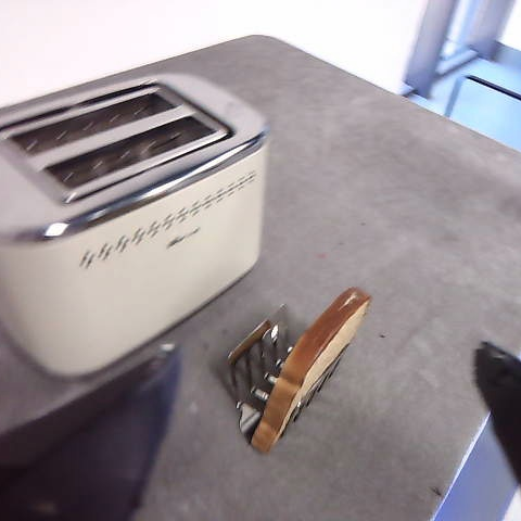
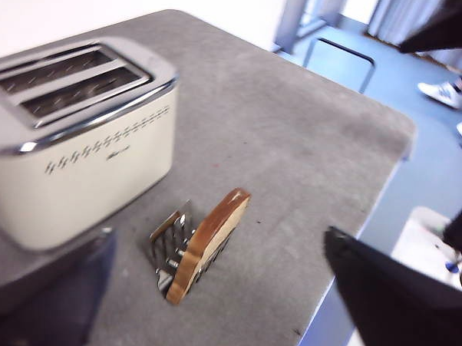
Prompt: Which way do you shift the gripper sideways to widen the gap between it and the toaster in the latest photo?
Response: right

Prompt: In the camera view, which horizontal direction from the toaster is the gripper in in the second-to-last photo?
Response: right

